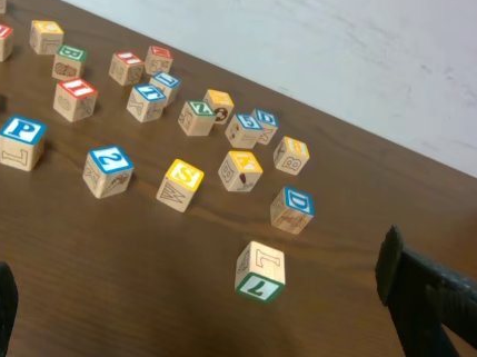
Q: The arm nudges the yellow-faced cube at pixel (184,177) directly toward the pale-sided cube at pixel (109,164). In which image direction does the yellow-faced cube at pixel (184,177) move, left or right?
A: Left.
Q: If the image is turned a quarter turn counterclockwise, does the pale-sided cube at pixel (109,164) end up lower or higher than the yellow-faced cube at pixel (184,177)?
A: Lower.
